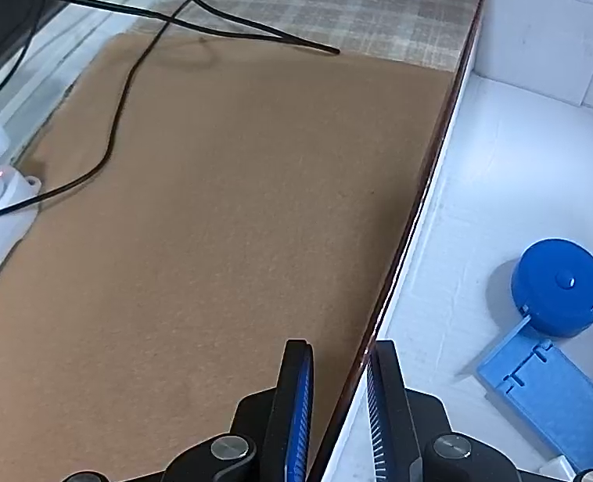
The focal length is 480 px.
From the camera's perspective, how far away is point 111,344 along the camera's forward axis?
222 millimetres

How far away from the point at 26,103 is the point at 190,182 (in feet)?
0.556

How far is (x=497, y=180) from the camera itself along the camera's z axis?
9.91 inches

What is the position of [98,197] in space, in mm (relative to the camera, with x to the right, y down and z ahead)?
(-120, -25, 272)

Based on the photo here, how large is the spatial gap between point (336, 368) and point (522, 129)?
188 millimetres

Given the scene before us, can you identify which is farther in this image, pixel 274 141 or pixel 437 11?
pixel 437 11

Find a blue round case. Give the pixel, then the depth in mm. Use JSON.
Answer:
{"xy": [558, 275], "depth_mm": 203}

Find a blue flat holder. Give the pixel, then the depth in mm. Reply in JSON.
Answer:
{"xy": [560, 400], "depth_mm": 180}

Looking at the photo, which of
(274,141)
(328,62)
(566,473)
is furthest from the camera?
(328,62)

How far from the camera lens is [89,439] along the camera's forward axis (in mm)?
196

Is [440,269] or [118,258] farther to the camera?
[118,258]

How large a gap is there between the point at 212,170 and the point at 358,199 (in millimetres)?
87

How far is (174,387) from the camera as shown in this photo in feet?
0.682

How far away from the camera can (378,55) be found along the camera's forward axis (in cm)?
32.6

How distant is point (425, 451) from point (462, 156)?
0.218 m

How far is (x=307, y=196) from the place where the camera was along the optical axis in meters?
0.259

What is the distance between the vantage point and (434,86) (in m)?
0.301

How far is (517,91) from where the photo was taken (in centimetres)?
29.3

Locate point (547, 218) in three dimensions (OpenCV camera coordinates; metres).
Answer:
(0.136, -0.012, 0.236)
